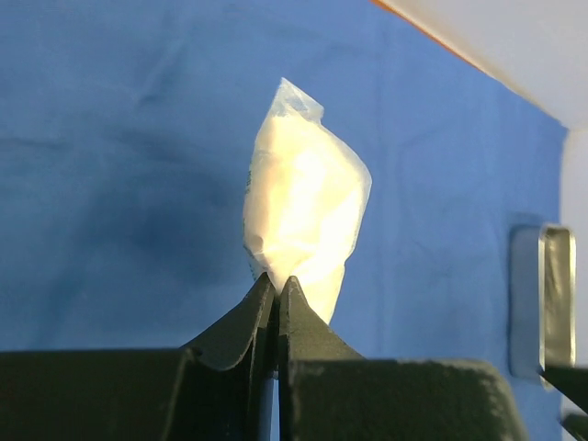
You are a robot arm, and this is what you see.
**I want to know how far the surface at (242,424) is from the camera.
A) 86 mm B) 60 mm**
B

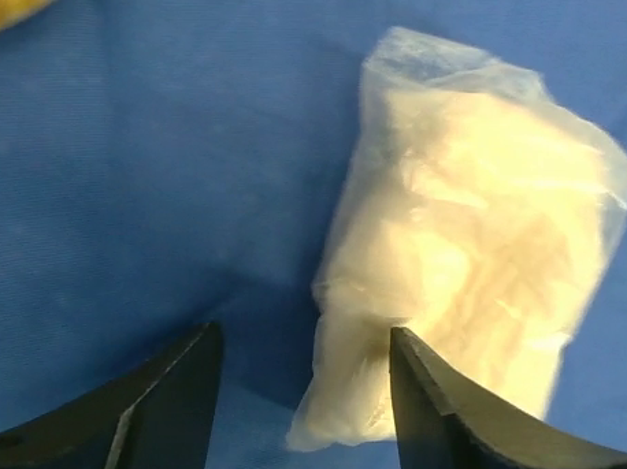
**I want to know how far the surface at (533,300) is from the camera.
A) 141 mm B) 60 mm C) 92 mm**
A

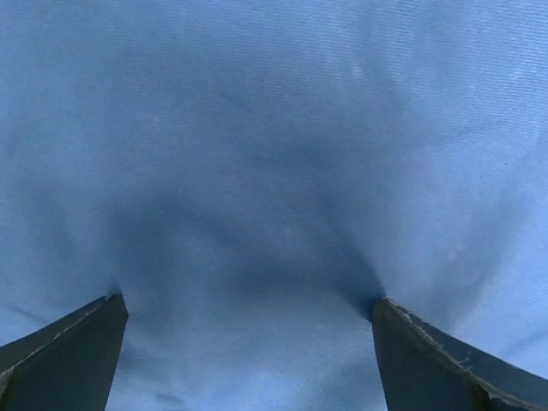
**I want to know how far the surface at (102,208) is from the camera.
A) 131 mm B) 60 mm C) 13 mm D) 28 mm**
A

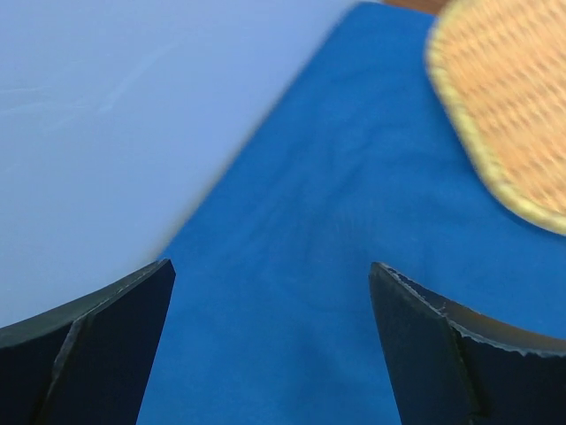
**I want to know how far the surface at (121,336) is from the camera.
A) 199 mm B) 54 mm C) 28 mm D) 104 mm**
D

